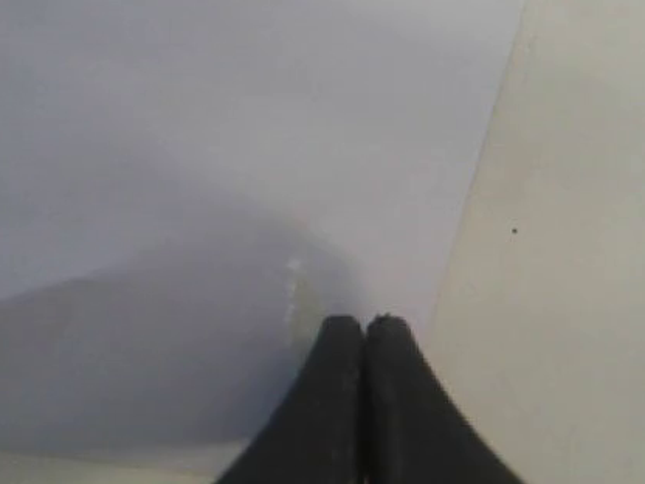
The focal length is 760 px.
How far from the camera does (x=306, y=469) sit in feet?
0.258

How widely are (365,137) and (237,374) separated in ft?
0.139

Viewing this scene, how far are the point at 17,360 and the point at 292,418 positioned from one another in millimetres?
43

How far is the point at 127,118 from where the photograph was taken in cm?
10.9

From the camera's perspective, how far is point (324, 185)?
12.2 centimetres

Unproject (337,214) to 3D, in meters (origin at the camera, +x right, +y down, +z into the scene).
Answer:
(0.002, -0.004, 0.124)

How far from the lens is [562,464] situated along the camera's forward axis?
0.148 metres

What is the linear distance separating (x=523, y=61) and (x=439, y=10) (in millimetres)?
20

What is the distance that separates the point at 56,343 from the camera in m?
0.109

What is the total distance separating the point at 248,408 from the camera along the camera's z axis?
0.122 m

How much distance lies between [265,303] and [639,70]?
88 millimetres

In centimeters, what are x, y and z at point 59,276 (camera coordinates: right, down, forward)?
(-3.6, 0.5, 10.8)

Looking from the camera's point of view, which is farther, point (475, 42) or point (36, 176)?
point (475, 42)

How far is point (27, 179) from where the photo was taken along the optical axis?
0.105m

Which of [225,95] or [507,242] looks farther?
[507,242]

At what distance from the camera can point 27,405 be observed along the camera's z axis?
109 millimetres

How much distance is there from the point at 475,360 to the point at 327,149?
0.156ft

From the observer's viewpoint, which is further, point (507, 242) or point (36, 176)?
point (507, 242)

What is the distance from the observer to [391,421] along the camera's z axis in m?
0.088

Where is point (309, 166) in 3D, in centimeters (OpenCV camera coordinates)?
(-0.2, -1.2, 12.1)
